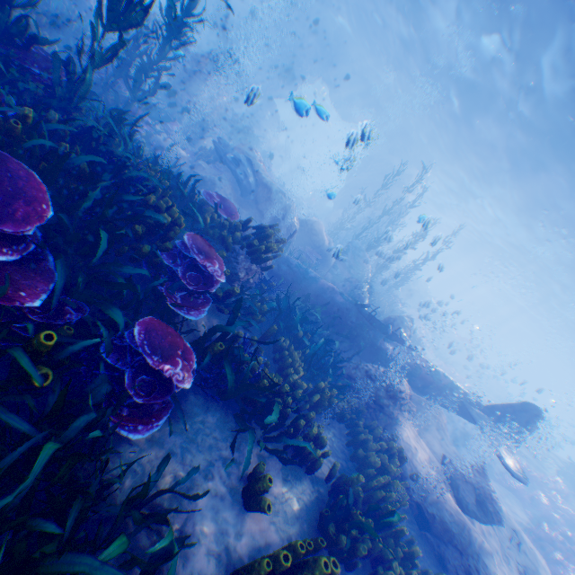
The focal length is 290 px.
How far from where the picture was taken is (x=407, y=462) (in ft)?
22.7

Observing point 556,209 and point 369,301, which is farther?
point 556,209

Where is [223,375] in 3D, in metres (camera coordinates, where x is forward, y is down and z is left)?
(4.61, 1.42, 1.03)

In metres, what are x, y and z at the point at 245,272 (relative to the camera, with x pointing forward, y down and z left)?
(6.86, -0.35, 1.00)

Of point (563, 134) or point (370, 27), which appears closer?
point (563, 134)

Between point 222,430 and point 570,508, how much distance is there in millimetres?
23319

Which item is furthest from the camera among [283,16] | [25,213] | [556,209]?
[283,16]

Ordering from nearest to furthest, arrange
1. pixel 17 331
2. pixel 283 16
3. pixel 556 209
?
pixel 17 331 → pixel 556 209 → pixel 283 16

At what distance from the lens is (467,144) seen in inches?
837

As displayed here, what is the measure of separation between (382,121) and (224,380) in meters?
29.5

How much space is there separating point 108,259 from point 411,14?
20.7 m

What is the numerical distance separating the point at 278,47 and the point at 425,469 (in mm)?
33338

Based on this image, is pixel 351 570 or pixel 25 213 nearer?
pixel 25 213

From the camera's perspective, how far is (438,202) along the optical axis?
39.3 meters

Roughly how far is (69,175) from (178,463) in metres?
4.06

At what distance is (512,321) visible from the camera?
2462 inches

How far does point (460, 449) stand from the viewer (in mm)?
16453

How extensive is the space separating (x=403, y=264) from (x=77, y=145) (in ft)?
111

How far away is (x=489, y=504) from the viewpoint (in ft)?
23.3

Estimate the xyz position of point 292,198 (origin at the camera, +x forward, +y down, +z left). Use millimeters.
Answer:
(27891, -8672, -479)

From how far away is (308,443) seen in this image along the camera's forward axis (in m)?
4.46

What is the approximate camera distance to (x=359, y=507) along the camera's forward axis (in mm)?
5051

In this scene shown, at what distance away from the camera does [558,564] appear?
38.3 feet
